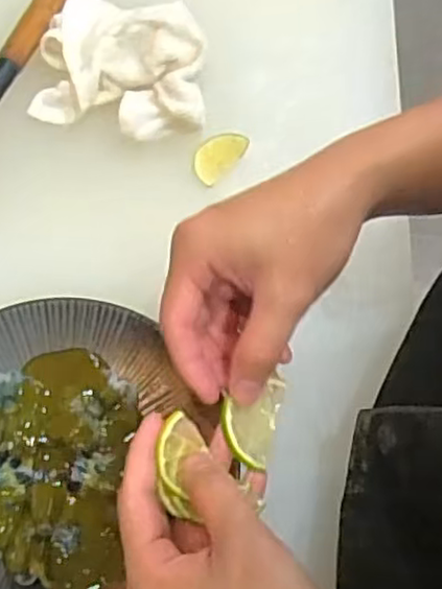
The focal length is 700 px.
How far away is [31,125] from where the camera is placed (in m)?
0.50

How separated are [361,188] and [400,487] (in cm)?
13.7

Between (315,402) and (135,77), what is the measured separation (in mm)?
259

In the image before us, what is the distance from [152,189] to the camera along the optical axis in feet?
1.60

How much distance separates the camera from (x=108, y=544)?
376 mm

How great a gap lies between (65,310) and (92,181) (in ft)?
0.36

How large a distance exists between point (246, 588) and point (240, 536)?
0.02 metres

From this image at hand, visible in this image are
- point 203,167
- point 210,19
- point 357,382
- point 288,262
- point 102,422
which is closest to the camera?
point 288,262

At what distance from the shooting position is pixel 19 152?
488mm

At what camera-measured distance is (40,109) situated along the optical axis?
50.4 centimetres

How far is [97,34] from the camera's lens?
50.7 centimetres

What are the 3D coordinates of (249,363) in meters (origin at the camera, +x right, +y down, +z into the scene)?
(0.012, 0.033, 0.335)

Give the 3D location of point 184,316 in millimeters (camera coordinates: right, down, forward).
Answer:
(-19, 11, 341)

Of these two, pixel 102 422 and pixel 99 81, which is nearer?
pixel 102 422

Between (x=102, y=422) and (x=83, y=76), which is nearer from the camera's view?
(x=102, y=422)

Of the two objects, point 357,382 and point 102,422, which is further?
point 357,382

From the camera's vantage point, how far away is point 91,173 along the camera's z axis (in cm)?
49.0

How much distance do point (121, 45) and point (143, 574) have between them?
1.189 feet

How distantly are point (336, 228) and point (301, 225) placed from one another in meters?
0.02

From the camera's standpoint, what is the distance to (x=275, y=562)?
288 mm

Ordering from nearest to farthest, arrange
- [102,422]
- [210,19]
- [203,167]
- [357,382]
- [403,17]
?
1. [102,422]
2. [357,382]
3. [203,167]
4. [210,19]
5. [403,17]

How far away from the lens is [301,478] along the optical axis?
1.358 feet

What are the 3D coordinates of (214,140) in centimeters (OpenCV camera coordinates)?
(-0.6, -10.7, 50.2)
